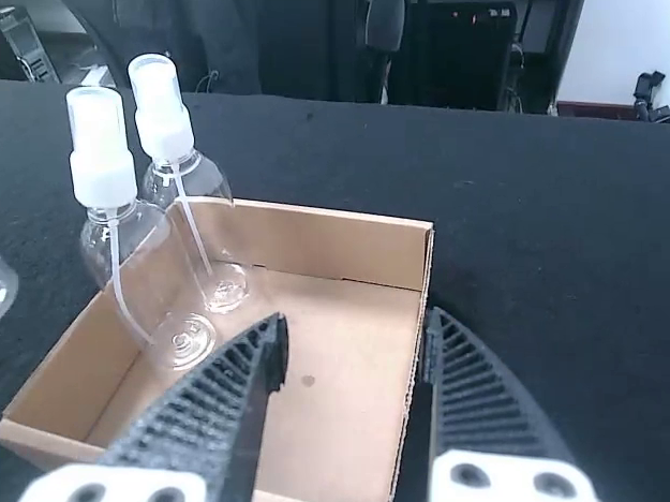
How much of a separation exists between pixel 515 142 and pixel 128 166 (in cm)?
28.6

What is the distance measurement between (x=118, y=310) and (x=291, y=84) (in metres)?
0.574

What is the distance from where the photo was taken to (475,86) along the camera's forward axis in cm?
167.3

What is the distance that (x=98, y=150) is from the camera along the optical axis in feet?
0.557

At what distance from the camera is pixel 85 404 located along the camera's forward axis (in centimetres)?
22.8

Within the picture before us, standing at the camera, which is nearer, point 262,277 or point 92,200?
point 92,200

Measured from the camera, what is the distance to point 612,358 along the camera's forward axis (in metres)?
0.240

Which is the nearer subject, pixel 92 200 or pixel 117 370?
pixel 92 200

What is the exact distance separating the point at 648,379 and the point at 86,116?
0.864ft

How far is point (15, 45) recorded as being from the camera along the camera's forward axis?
168.8cm

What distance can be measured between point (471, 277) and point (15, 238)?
1.005ft

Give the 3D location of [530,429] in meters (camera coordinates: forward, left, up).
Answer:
(0.088, -0.035, -0.032)

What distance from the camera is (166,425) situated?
0.301 feet

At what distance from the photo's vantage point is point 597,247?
11.35 inches

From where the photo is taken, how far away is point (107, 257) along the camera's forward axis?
7.69 inches

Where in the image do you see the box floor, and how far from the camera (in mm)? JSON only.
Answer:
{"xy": [346, 348], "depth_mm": 253}

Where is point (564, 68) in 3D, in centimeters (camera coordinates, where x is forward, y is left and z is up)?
(173.2, -81.3, 64.9)

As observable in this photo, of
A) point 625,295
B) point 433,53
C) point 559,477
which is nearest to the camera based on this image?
point 559,477
